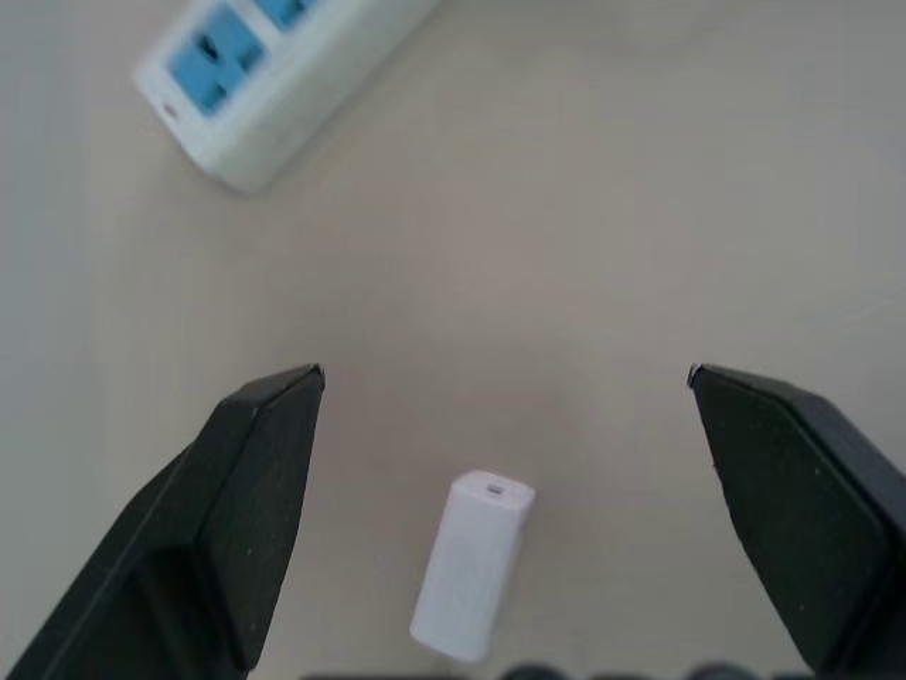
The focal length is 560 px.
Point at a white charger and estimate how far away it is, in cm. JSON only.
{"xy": [476, 567], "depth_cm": 15.7}
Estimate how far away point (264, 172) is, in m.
0.23
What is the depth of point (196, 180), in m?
0.24
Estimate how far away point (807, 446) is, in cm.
6.9
